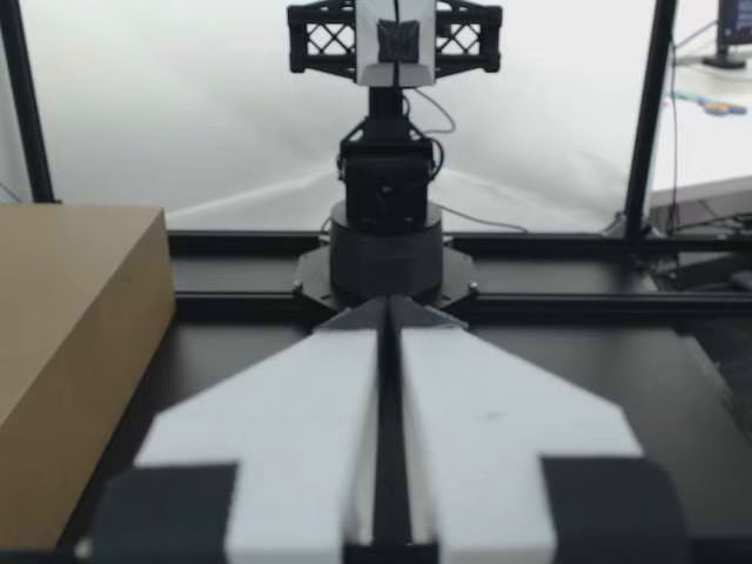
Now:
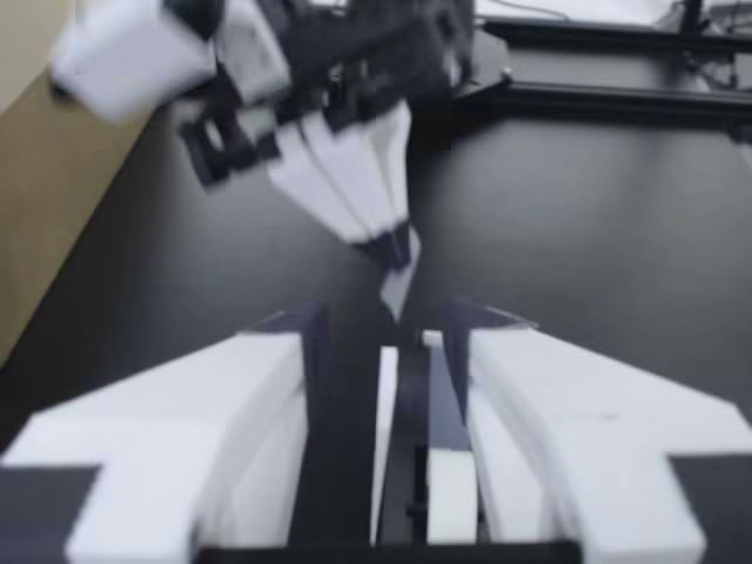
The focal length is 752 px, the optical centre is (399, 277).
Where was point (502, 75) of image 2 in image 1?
[470, 289]
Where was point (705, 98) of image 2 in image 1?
[653, 298]
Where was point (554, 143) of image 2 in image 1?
[520, 348]
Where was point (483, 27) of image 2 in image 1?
[451, 244]
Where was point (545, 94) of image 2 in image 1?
[510, 303]
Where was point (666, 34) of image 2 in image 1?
[614, 239]
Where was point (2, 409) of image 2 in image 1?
out of view
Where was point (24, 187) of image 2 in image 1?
[53, 429]
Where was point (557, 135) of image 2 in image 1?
[522, 340]
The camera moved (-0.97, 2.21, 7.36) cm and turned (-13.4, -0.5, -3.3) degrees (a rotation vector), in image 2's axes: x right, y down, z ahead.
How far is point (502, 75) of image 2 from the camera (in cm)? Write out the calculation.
Match in image 1: (470, 289)
Lens distortion: small
Without the rotation = (470, 289) rotated by (13.4, 0.5, 3.3) degrees = (483, 115)
Shift in y = 115 - 75 = 40 px
Pixels from centre = 115 - 277 = -162 px
Depth = (focal length * move down - pixels from centre * move ahead) / shift = (752 * 2.21 - (-162) * 7.36) / 40 = (1661.92 - (-1192.32)) / 40 = 2854.24 / 40 = 71.4 cm
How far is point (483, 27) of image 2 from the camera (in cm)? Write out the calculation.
Match in image 1: (451, 244)
Lens distortion: small
Without the rotation = (451, 244) rotated by (13.4, 0.5, 3.3) degrees = (467, 66)
Shift in y = 66 - 27 = 39 px
Pixels from centre = 66 - 277 = -211 px
Depth = (focal length * move down - pixels from centre * move ahead) / shift = (752 * 2.21 - (-211) * 7.36) / 39 = (1661.92 - (-1552.96)) / 39 = 3214.88 / 39 = 82.4 cm
